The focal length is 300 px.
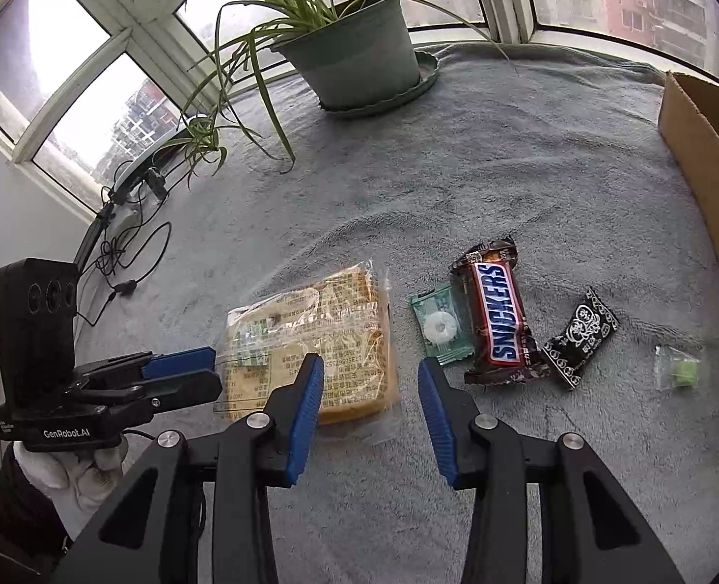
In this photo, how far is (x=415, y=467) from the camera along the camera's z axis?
0.440 feet

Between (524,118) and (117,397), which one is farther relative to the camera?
(524,118)

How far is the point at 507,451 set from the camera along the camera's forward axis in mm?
63

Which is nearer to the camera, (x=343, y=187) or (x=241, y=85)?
(x=343, y=187)

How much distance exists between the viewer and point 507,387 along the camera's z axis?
13.2 centimetres

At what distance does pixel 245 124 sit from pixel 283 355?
1.487ft

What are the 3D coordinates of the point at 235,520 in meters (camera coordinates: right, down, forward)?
(-0.024, 0.044, 0.042)

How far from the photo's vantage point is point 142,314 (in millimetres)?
323

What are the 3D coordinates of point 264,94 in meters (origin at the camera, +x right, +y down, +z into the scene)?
(-0.082, -0.168, 0.210)

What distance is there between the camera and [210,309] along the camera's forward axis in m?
0.255

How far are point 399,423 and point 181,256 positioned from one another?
1.049ft

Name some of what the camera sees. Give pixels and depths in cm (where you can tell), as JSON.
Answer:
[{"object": "potted spider plant", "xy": [359, 50], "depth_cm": 21.2}, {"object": "green-wrapped mint", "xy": [439, 325], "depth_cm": 15.9}, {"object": "black packet", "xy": [584, 334], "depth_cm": 11.5}, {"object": "power strip", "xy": [156, 185], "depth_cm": 43.6}, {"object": "clear-wrapped bread package", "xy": [315, 320]}, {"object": "open cardboard box", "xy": [709, 198]}]

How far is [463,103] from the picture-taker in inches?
9.16

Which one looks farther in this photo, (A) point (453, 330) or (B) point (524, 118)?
(B) point (524, 118)

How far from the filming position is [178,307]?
283 millimetres

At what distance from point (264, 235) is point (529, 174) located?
8.80 inches

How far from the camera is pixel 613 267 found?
0.127 metres

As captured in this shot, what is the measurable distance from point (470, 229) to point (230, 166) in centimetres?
35.0
